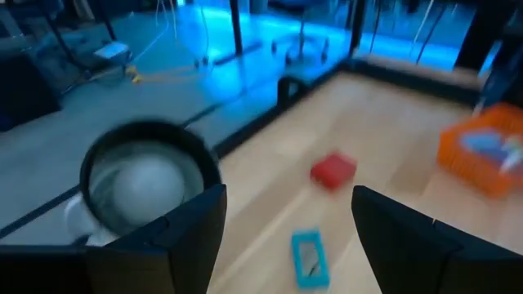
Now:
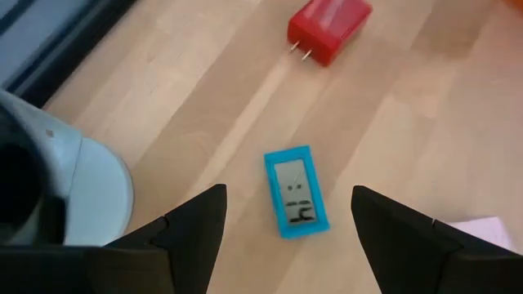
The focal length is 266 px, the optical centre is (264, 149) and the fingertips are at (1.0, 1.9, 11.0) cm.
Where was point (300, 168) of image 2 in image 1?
[313, 245]
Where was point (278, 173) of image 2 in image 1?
[299, 247]
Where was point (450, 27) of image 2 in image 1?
[410, 177]
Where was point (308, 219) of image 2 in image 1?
[317, 276]
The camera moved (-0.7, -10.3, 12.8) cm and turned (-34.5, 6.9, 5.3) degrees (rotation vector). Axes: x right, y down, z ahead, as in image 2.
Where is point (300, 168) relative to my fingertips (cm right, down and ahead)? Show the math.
Match in image 1: (313, 245)
Lens distortion: small
Without the rotation = (313, 245) rotated by (34.5, -6.9, -5.3) degrees = (280, 76)
Disparity in y = 76 - 168 = -92 px
Pixels from centre = 76 - 149 = -73 px
Depth = (focal length · move down - pixels from centre · move ahead) / disparity = (266 · (-10.3) - (-73) · 12.8) / (-92) = (-2739.8 - (-934.4)) / (-92) = -1805.4 / (-92) = 19.6 cm
Right of the camera = (x - centre x) · depth / focal length = (300 - 264) · 19.6 / 266 = 2.7 cm
Down from the camera = (y - centre y) · depth / focal length = (168 - 149) · 19.6 / 266 = 1.4 cm
Offset = (right, down, depth) - fingertips = (2.7, 1.4, 19.6) - (1.0, 1.9, 11.0) = (1.7, -0.5, 8.6) cm
Is that point where the fingertips would close? no
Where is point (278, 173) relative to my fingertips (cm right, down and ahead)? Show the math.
Match in image 1: (299, 247)
Lens distortion: small
Without the rotation = (299, 247) rotated by (34.5, -6.9, -5.3) degrees = (266, 79)
Disparity in y = 79 - 173 = -94 px
Pixels from centre = 79 - 149 = -70 px
Depth = (focal length · move down - pixels from centre · move ahead) / disparity = (266 · (-10.3) - (-70) · 12.8) / (-94) = (-2739.8 - (-896)) / (-94) = -1843.8 / (-94) = 19.6 cm
Right of the camera = (x - centre x) · depth / focal length = (278 - 264) · 19.6 / 266 = 1.0 cm
Down from the camera = (y - centre y) · depth / focal length = (173 - 149) · 19.6 / 266 = 1.8 cm
Offset = (right, down, depth) - fingertips = (1.0, 1.8, 19.6) - (1.0, 1.9, 11.0) = (0.0, -0.1, 8.6) cm
Is that point where the fingertips would close? no
